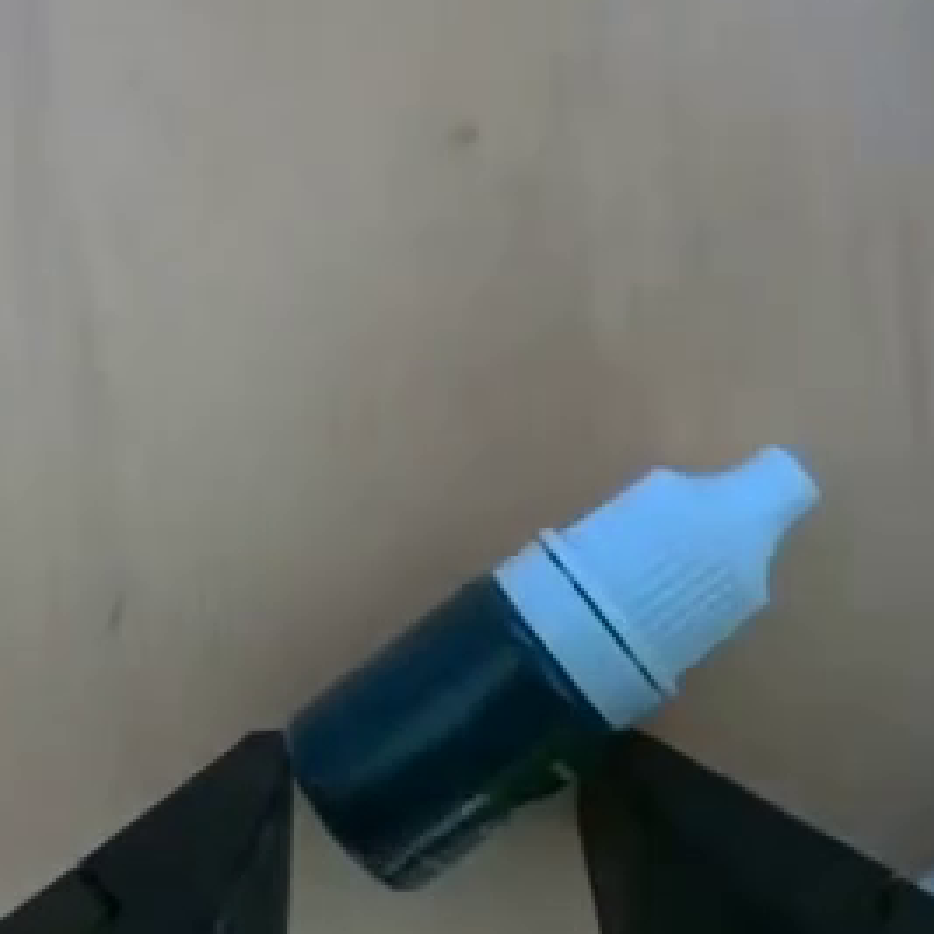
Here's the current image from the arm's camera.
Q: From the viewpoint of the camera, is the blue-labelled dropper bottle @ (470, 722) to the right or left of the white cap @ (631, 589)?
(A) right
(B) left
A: (B)
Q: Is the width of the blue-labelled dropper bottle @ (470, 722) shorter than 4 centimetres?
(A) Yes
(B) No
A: (A)
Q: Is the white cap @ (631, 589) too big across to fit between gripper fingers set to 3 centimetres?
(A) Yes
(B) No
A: (B)
